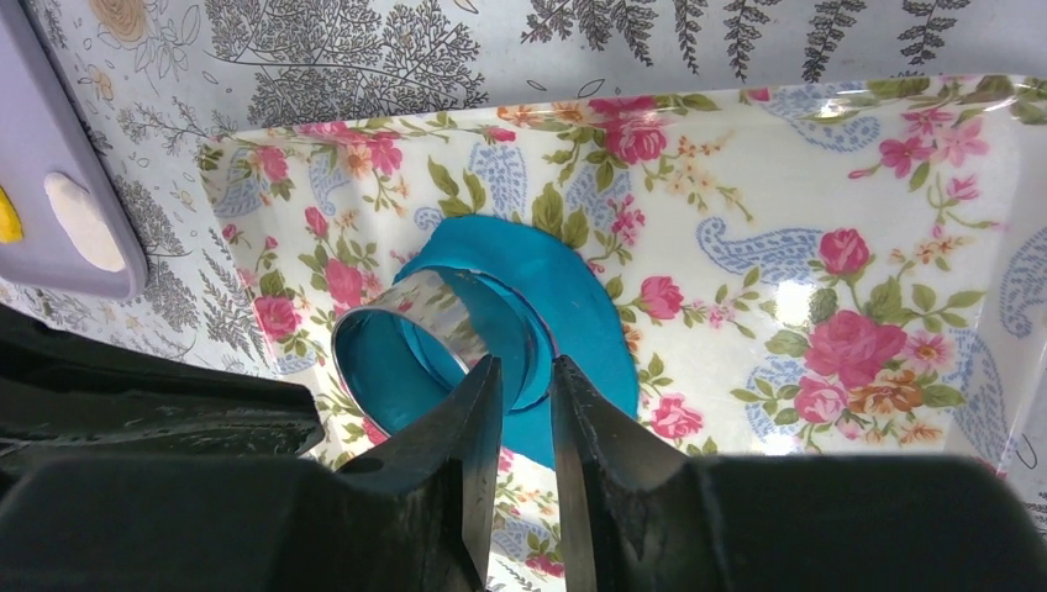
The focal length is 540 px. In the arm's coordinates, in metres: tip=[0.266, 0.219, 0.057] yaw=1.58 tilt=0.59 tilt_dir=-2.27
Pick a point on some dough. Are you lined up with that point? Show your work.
Dough: pixel (74, 206)
Going straight down, the gripper lands at: (588, 296)
Gap right in the picture ≈ -0.330 m
Gap up in the picture ≈ -0.012 m (measured parallel to the ground, though from here the point appears above the landing spot)
Picture right, in the arm's axes = (cos(yaw), sin(yaw)) = (cos(1.58), sin(1.58)) = (-0.009, 1.000)
Picture up, in the arm's axes = (-sin(yaw), cos(yaw)) = (-1.000, -0.009)
Move = gap right * picture right + gap up * picture up = -0.330 * (-0.009, 1.000) + (-0.012) * (-1.000, -0.009) = (0.015, -0.330) m
New position = tip + move = (0.266, 0.219) + (0.015, -0.330) = (0.281, -0.111) m
Length of the move = sqrt(0.015^2 + (-0.330)^2) = 0.330 m
Lined up (within 0.02 m)? 0.330 >= 0.02, so no
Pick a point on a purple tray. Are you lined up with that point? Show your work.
Purple tray: pixel (45, 147)
Going straight down, the gripper lands at: (588, 296)
Gap right in the picture ≈ -0.339 m
Gap up in the picture ≈ 0.022 m
Picture right, in the arm's axes = (cos(yaw), sin(yaw)) = (cos(1.58), sin(1.58)) = (-0.009, 1.000)
Picture up, in the arm's axes = (-sin(yaw), cos(yaw)) = (-1.000, -0.009)
Move = gap right * picture right + gap up * picture up = -0.339 * (-0.009, 1.000) + 0.022 * (-1.000, -0.009) = (-0.019, -0.339) m
New position = tip + move = (0.266, 0.219) + (-0.019, -0.339) = (0.247, -0.120) m
Length of the move = sqrt((-0.019)^2 + (-0.339)^2) = 0.340 m
Lined up (within 0.02 m)? 0.340 >= 0.02, so no
